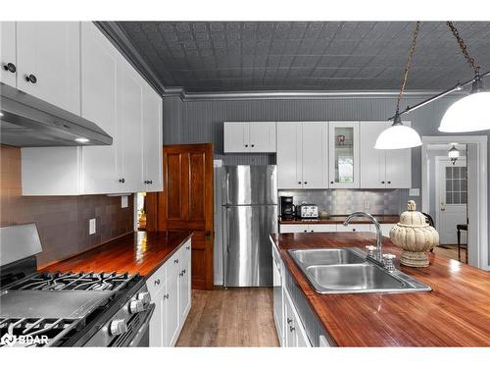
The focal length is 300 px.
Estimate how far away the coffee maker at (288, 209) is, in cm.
413.3
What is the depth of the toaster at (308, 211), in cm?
407.6
